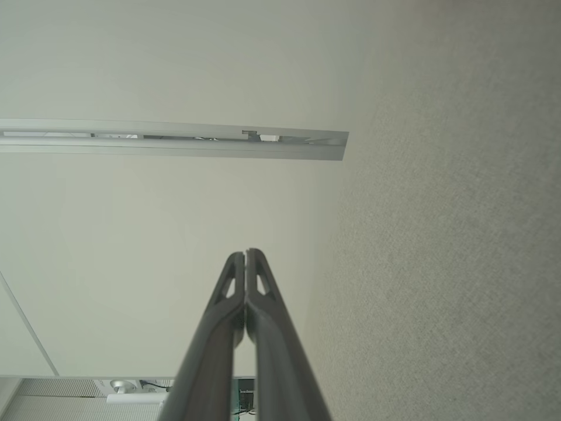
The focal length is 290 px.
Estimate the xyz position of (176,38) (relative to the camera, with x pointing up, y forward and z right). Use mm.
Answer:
(345, 582, -210)

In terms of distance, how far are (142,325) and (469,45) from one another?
1.040 metres

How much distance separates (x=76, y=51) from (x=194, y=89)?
250 mm

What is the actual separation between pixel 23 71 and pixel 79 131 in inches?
6.27

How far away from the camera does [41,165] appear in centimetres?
64.6

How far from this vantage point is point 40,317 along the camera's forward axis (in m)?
0.832

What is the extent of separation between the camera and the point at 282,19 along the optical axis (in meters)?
0.589

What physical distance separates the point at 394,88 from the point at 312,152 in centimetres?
37.4

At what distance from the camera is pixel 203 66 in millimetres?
611

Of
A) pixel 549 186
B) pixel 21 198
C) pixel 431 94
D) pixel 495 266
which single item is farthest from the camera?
pixel 21 198

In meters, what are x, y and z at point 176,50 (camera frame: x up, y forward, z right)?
(0.327, 0.591, -0.212)

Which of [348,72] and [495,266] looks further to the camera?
[348,72]

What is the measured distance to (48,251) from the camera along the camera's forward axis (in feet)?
2.443

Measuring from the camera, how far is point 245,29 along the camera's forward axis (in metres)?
0.590

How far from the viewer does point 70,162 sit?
654 mm

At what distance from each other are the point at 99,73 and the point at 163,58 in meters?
0.146

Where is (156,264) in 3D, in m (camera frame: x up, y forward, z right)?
(-0.157, 0.806, -0.366)

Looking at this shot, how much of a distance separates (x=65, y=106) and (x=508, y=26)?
2.477ft

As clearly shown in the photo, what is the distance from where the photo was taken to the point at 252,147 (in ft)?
2.279

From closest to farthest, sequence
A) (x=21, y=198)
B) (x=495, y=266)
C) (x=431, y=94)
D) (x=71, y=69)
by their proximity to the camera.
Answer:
(x=495, y=266)
(x=431, y=94)
(x=71, y=69)
(x=21, y=198)

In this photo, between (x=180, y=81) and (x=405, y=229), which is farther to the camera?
(x=180, y=81)

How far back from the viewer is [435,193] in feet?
0.819
